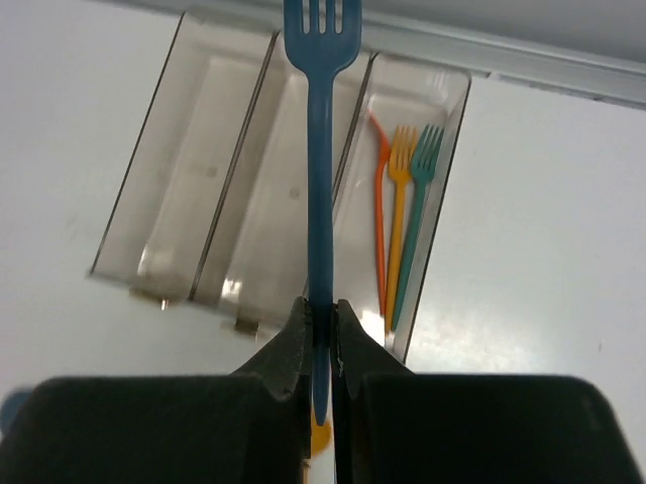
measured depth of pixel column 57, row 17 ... 39 cm
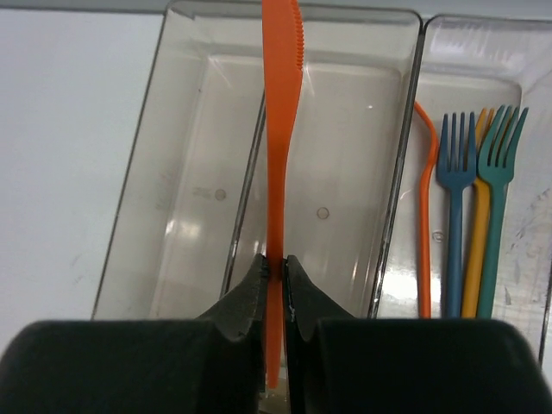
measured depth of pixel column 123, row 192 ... 20 cm
